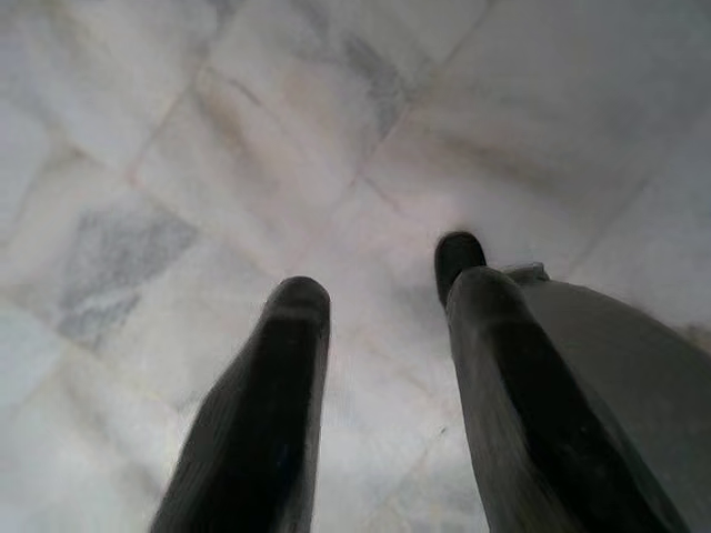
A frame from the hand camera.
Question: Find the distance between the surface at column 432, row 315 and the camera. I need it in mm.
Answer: 647 mm.

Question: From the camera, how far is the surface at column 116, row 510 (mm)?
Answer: 699 mm.

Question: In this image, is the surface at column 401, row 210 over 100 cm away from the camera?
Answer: Nope.

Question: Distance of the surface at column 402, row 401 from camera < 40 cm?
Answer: Nope.

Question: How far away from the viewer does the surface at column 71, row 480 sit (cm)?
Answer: 69.9 cm.

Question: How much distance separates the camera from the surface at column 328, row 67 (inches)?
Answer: 25.1 in.

